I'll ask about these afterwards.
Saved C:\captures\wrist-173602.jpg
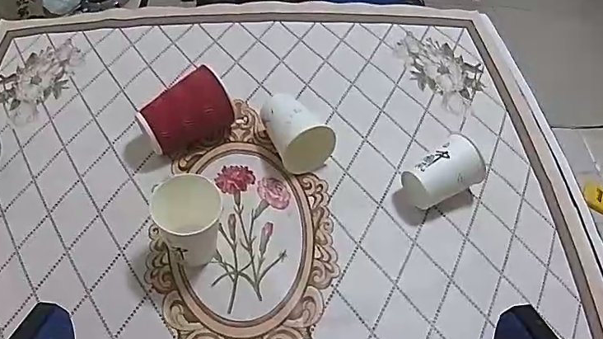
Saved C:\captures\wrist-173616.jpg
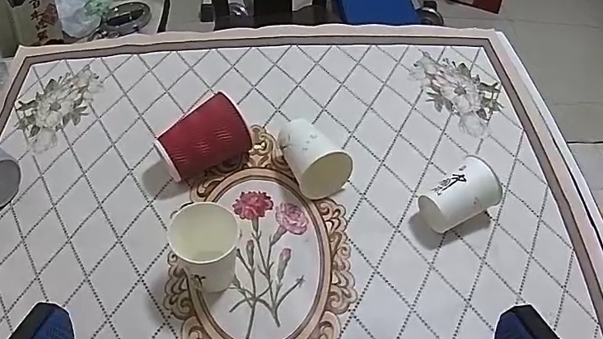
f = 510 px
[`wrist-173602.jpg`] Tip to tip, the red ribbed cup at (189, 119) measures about 0.110 m.
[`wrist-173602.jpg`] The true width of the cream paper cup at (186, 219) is 0.071 m.
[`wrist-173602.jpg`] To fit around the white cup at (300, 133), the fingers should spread 0.064 m.
